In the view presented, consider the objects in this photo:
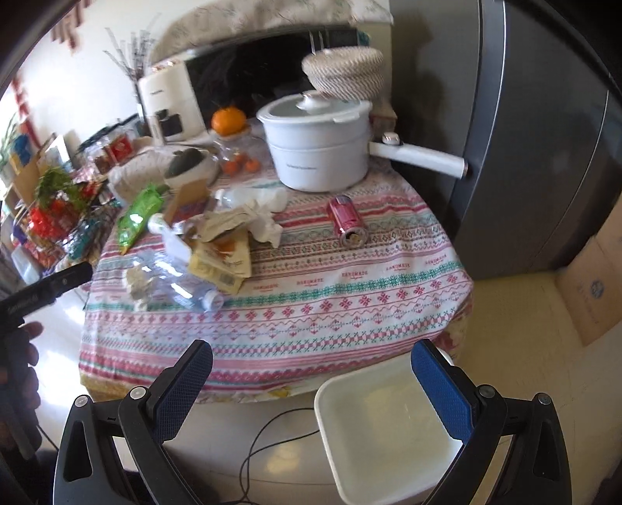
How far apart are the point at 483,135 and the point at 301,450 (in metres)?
0.765

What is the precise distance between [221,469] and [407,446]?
0.459 metres

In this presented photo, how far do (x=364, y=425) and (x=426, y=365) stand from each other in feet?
1.368

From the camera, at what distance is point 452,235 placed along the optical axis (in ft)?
1.602

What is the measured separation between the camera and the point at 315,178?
447 mm

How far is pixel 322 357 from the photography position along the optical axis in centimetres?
29.7

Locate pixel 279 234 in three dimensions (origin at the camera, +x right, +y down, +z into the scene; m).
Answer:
(-0.055, -0.066, 0.396)

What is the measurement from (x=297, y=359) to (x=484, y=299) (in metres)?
0.652

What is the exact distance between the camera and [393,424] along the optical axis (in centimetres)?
39.6

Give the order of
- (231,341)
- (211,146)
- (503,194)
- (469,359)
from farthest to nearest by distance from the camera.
(211,146) > (469,359) > (503,194) > (231,341)

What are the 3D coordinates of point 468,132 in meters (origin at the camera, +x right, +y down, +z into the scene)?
(0.304, -0.274, 0.333)

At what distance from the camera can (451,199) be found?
46.6 centimetres

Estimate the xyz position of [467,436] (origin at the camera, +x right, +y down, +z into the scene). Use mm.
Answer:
(51, 54, 53)

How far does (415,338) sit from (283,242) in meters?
0.270

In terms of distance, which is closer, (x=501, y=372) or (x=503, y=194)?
(x=503, y=194)

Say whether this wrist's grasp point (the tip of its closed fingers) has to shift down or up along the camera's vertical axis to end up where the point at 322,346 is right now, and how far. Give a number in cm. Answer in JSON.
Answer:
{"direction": "down", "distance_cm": 6.0}

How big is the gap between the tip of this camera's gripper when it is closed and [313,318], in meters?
0.201

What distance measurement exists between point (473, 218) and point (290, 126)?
41.5 centimetres

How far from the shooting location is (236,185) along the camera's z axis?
1.810 ft

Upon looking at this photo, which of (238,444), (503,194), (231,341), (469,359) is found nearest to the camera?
(231,341)

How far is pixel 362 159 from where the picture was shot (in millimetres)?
444

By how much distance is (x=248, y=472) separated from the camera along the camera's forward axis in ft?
1.401

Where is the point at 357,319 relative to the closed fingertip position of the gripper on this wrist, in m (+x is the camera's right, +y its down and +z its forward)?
(0.060, 0.027, 0.192)

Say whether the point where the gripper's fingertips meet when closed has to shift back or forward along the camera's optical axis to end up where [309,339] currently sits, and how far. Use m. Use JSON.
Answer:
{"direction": "forward", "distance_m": 0.185}

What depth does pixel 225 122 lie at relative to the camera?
445 millimetres

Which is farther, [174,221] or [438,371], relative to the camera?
[174,221]

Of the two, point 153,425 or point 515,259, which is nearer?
point 153,425
